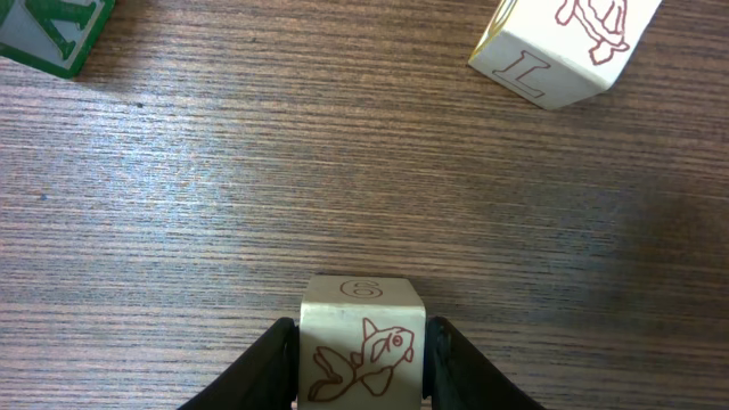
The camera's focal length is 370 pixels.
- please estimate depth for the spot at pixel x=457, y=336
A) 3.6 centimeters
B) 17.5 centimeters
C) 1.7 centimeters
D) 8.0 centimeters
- D)
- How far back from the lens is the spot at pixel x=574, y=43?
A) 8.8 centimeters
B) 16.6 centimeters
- A)
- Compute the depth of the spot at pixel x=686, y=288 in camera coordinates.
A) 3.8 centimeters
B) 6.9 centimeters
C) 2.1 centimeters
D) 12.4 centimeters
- D)
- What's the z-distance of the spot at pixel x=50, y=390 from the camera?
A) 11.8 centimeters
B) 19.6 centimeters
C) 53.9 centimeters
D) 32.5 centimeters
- A)
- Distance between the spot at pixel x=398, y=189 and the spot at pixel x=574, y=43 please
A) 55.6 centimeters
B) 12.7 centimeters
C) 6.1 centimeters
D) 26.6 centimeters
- C)
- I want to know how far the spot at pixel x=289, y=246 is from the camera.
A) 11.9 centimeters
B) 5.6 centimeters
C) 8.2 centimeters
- A)
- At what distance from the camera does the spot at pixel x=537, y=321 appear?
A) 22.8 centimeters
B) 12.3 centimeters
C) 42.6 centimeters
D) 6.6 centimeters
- B)
